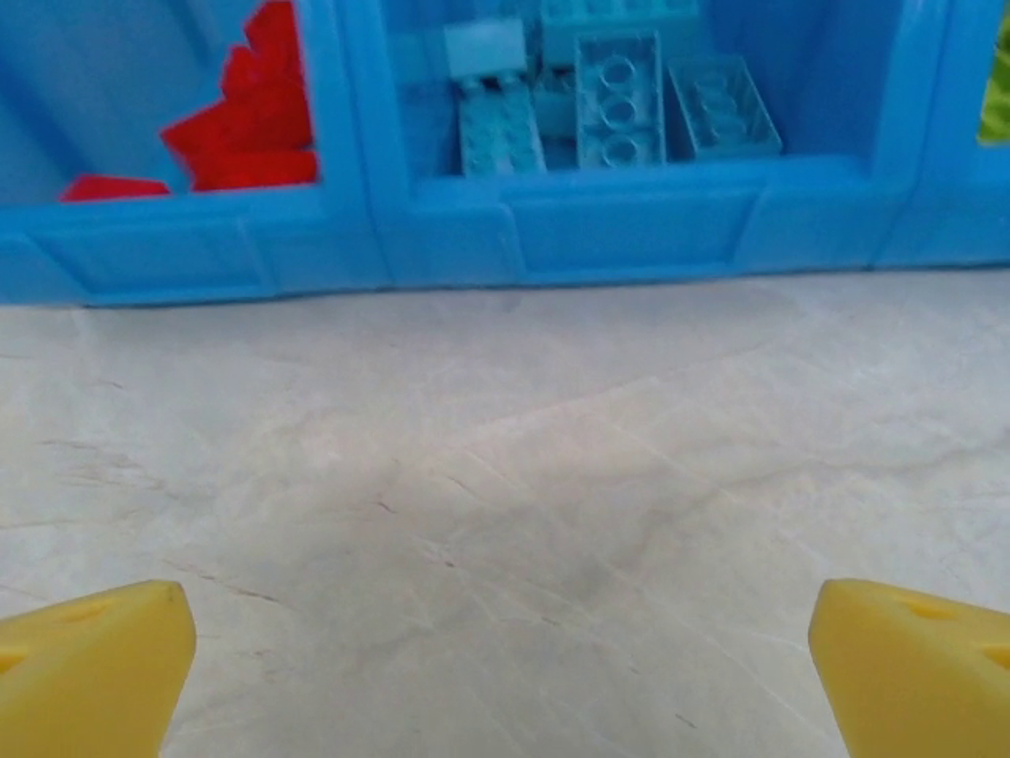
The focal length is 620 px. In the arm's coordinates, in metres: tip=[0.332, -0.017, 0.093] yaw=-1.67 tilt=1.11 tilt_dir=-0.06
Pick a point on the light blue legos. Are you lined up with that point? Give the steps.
Light blue legos: at (616, 95)
Going straight down, the gripper lands at: (524, 709)
Gap right in the image ≈ 0.044 m
Gap up in the image ≈ 0.198 m
Image right, in the arm's axes = (cos(yaw), sin(yaw)) = (cos(-1.67), sin(-1.67)) = (-0.099, -0.995)
Image up, in the arm's axes = (-sin(yaw), cos(yaw)) = (0.995, -0.099)
Move = gap right * image right + gap up * image up = 0.044 * (-0.099, -0.995) + 0.198 * (0.995, -0.099) = (0.193, -0.063) m
Target = tip + move = (0.332, -0.017) + (0.193, -0.063) = (0.525, -0.080) m
Length of the move = sqrt(0.193^2 + (-0.063)^2) = 0.203 m
Lined up (within 0.02 m)? 0.203 >= 0.02, so no
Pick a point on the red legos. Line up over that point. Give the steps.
Red legos: at (254, 103)
Going straight down, the gripper lands at: (524, 709)
Gap right in the image ≈ -0.116 m
Gap up in the image ≈ 0.249 m
Image right, in the arm's axes = (cos(yaw), sin(yaw)) = (cos(-1.67), sin(-1.67)) = (-0.099, -0.995)
Image up, in the arm's axes = (-sin(yaw), cos(yaw)) = (0.995, -0.099)
Move = gap right * image right + gap up * image up = -0.116 * (-0.099, -0.995) + 0.249 * (0.995, -0.099) = (0.259, 0.091) m
Target = tip + move = (0.332, -0.017) + (0.259, 0.091) = (0.591, 0.074) m
Length of the move = sqrt(0.259^2 + 0.091^2) = 0.275 m
Already lined up (within 0.02 m)? 0.275 >= 0.02, so no
